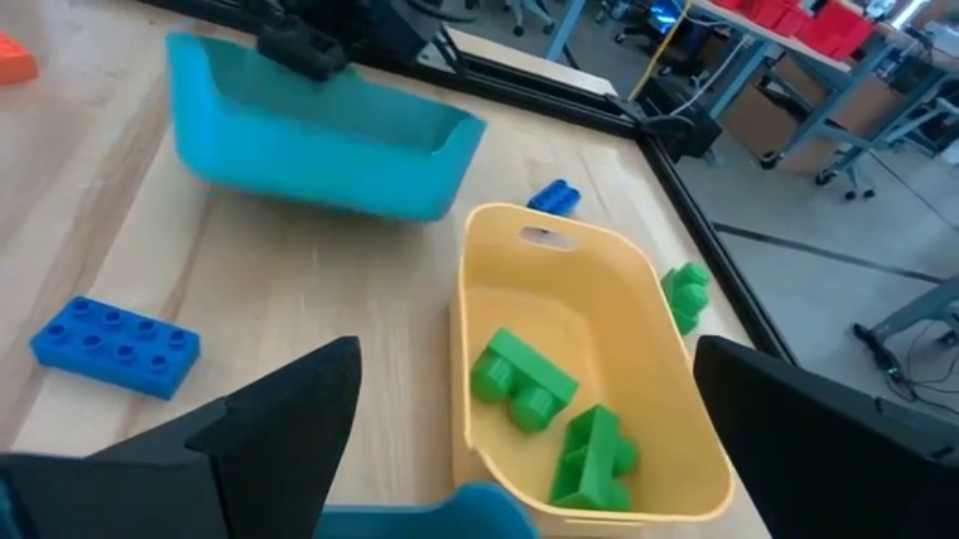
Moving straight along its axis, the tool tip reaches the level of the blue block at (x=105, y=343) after 109 millimetres.
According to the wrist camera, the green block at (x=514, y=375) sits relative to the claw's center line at 112 millimetres down.
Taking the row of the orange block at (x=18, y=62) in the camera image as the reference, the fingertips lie below it.
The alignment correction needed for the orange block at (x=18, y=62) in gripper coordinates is 341 millimetres to the left and 75 millimetres up.
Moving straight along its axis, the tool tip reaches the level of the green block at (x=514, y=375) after 164 millimetres.
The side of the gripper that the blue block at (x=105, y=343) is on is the left.
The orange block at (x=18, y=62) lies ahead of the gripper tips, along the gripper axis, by 274 millimetres.
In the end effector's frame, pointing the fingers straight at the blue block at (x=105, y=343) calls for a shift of 195 millimetres to the left and 59 millimetres down.
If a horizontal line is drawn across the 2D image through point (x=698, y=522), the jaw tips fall above it.
